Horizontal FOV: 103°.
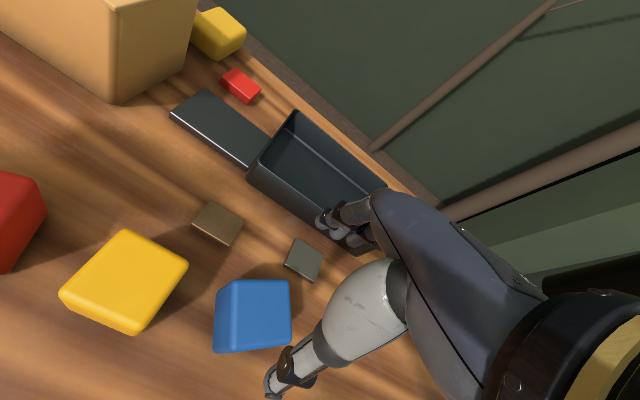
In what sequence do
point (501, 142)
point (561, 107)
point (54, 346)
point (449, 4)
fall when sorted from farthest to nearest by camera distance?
1. point (501, 142)
2. point (561, 107)
3. point (449, 4)
4. point (54, 346)

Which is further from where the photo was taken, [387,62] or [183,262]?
[387,62]

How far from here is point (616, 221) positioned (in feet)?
5.651

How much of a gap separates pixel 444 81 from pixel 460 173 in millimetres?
968

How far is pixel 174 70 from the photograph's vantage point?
35.8 cm

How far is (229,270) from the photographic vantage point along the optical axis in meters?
0.291

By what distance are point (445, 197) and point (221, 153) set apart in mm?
2933

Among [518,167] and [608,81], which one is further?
[518,167]

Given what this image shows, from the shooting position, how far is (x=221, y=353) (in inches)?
9.29

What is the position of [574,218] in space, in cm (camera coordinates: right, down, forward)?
(182.3, 13.2, 182.4)

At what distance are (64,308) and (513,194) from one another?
2543 millimetres

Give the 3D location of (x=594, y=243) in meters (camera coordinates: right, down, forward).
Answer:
(2.041, 0.323, 1.893)

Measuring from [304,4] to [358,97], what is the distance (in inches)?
32.45

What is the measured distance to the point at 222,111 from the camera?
0.372 metres

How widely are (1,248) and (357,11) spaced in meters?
2.285

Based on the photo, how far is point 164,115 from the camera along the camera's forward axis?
13.03 inches

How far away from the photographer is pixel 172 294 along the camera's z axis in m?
0.250

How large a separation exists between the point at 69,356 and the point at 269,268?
7.18 inches

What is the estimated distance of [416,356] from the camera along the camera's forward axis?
1.298 ft

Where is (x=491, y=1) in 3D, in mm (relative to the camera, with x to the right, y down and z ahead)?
(1112, -1287, 1652)

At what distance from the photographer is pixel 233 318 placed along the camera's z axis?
0.218m

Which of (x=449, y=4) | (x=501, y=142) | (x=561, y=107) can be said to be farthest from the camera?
(x=501, y=142)

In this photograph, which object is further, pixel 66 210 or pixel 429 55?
pixel 429 55
